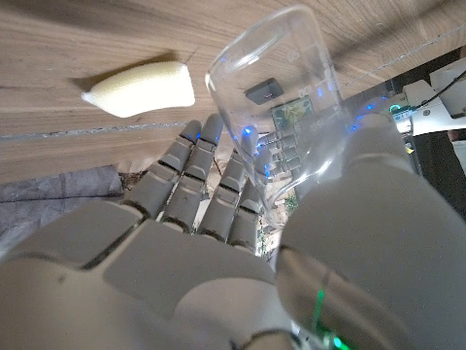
Before I go further, how long is the pale yellow sponge? (Unit: millimeters) Answer: That's around 104 millimetres.
